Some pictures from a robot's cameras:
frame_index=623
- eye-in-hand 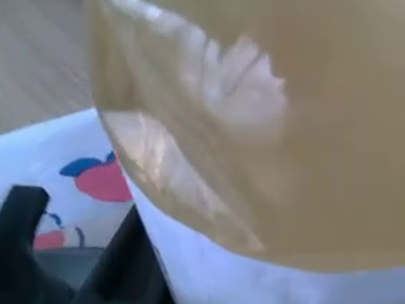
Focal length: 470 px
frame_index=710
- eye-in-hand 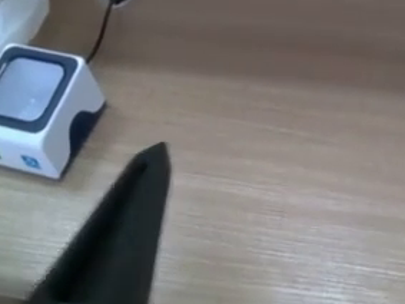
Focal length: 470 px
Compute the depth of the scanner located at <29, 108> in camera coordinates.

47.0 centimeters

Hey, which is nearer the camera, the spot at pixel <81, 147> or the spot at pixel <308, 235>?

The spot at pixel <308, 235>

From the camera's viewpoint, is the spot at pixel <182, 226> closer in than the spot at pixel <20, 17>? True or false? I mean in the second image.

True

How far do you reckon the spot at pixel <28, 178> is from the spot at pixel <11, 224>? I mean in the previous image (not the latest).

5.4 centimeters

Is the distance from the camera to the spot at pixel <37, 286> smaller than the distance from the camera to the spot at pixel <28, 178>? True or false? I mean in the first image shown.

True

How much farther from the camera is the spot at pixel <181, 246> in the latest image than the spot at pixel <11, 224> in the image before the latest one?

28.9 centimeters

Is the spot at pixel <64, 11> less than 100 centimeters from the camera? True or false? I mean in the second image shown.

True

